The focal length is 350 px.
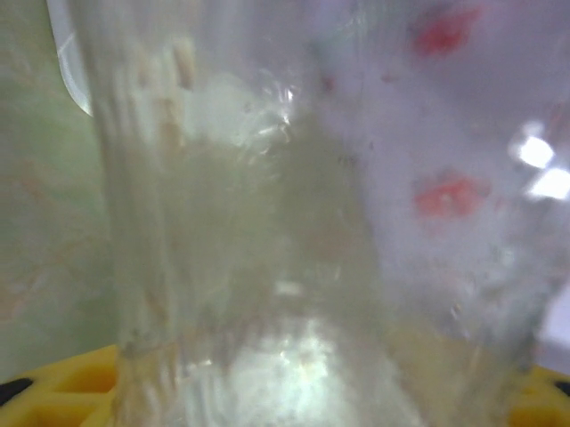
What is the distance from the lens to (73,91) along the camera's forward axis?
0.255 meters

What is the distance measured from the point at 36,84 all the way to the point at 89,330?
17.4 centimetres

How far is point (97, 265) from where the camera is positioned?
0.237 metres

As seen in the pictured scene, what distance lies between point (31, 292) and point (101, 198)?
0.254ft

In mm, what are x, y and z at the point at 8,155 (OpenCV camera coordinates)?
(-172, -36, 216)

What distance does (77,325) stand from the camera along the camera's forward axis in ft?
0.711

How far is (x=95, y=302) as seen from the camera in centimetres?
22.9

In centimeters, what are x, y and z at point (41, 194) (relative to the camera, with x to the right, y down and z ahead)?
(-15.7, -1.2, 22.4)

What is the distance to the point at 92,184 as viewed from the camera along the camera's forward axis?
251 millimetres

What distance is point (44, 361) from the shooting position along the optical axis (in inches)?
7.78

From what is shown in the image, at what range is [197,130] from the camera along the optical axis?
38.7 cm

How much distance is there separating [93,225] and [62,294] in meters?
0.050

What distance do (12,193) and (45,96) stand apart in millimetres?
78

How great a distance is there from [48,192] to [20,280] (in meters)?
0.059

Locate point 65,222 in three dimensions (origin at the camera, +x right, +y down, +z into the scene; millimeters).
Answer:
(-145, 6, 230)

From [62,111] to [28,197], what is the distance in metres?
0.072

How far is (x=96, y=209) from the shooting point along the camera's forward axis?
0.816 feet

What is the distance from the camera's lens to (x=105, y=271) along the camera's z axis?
0.240 m
